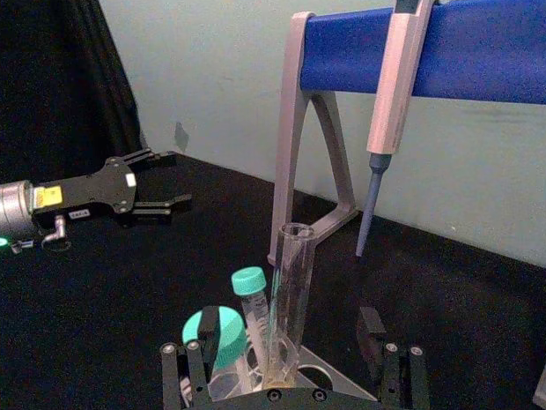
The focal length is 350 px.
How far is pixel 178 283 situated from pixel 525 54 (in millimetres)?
392

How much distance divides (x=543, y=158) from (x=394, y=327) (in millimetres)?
223

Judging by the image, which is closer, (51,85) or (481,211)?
(481,211)

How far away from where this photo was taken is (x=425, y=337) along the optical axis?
315mm

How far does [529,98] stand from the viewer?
0.737 feet

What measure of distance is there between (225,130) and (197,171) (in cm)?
11.3

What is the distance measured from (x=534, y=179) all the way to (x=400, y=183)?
0.487ft

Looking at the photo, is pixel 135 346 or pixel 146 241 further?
pixel 146 241

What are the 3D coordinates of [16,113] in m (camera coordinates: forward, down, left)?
(0.793, -0.211, 0.591)

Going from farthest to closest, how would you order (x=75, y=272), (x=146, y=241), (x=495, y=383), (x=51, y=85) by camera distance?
(x=51, y=85) → (x=146, y=241) → (x=75, y=272) → (x=495, y=383)

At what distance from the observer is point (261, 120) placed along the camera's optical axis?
2.011ft

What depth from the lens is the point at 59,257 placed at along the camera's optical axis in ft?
1.648

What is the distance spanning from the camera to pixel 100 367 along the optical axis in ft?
1.059

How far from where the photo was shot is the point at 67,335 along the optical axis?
0.364m

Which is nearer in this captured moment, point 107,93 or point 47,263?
point 47,263

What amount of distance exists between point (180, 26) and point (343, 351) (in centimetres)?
63.4

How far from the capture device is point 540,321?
1.032 feet

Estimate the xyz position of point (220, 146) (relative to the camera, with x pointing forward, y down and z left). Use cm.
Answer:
(74.1, -12.4, 11.2)

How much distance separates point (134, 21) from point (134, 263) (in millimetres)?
578

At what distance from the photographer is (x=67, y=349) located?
1.137 feet

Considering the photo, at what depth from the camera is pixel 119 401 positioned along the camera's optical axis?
0.289 metres

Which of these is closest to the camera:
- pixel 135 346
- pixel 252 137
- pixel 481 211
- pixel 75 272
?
pixel 135 346

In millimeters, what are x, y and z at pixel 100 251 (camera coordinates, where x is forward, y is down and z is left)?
(503, 68, 251)
